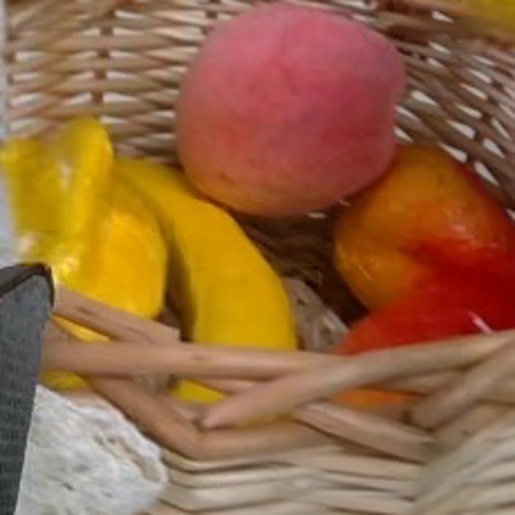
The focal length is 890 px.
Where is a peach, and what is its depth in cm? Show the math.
Location: (294, 90)
Edges: (181, 94), (391, 127)
Size in pixels = √((391 − 181)² + (127 − 94)²) = 213 px
Real size ≈ 6.2 cm
Distance = focal length × real size / size in pixels = 890 × 6.2 / 213 = 25.9 cm
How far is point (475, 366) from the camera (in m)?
0.137
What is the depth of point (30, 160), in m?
0.230
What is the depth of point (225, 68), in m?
0.253
